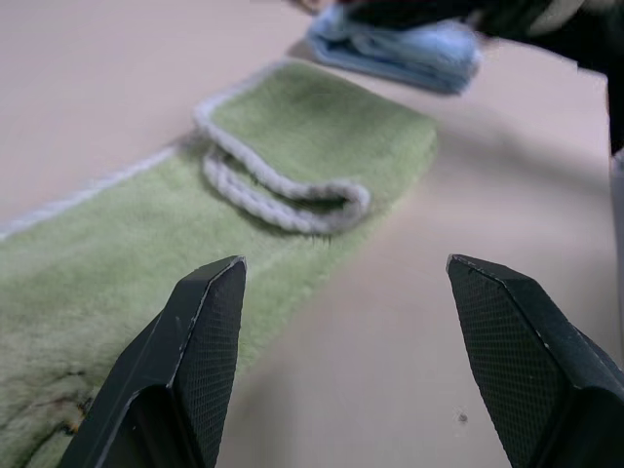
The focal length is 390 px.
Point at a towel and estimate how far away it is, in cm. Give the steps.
Location: (434, 58)
Edge pixels: (312, 23), (477, 65)
Size in pixels = √((477 − 312)² + (65 − 23)²) = 170 px
Real size ≈ 16.2 cm
Depth = focal length × real size / size in pixels = 390 × 16.2 / 170 = 37.2 cm
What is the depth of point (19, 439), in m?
0.109
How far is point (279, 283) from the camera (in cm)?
16.6
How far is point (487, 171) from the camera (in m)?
0.272
